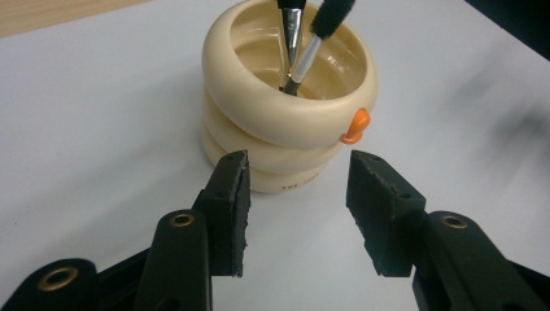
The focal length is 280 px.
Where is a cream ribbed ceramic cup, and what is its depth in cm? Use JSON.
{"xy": [289, 127], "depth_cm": 13.6}
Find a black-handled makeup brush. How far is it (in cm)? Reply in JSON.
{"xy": [292, 14], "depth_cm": 16.2}
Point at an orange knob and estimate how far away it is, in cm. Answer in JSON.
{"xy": [352, 136], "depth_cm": 15.1}
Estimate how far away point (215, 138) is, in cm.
17.2
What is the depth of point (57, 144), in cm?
19.5
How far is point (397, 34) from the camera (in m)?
0.367
